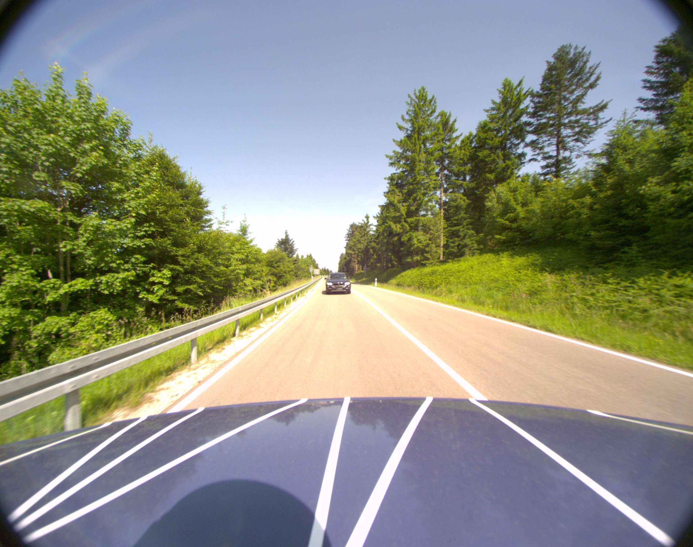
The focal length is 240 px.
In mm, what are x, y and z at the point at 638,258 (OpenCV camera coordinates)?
(11550, -690, 9682)

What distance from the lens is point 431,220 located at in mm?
31145

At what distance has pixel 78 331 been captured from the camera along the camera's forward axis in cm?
761

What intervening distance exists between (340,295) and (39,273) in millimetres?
14797

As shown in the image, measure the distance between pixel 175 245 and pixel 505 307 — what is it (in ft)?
51.6

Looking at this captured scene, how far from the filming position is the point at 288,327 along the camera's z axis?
7.88 meters

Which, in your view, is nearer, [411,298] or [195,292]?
[195,292]

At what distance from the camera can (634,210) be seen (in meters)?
9.88

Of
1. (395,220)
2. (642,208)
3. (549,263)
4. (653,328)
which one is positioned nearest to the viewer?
(653,328)

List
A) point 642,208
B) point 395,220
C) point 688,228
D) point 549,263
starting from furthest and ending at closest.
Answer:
point 395,220, point 549,263, point 642,208, point 688,228

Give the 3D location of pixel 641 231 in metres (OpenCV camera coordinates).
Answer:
(12.57, -1.90, 10.40)

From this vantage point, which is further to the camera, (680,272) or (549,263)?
(549,263)

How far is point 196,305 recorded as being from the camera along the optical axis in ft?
42.9

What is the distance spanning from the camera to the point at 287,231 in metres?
61.9

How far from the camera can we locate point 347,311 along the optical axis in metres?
10.7

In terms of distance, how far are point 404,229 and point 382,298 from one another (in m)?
16.7

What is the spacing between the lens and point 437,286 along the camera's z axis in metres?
19.4

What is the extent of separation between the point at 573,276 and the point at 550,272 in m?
1.56

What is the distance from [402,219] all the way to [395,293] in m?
14.1

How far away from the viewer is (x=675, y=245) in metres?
9.00

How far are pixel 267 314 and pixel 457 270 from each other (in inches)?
629

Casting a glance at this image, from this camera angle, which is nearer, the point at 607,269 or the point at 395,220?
the point at 607,269

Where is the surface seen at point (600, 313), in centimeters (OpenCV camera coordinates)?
(786, 116, 756)
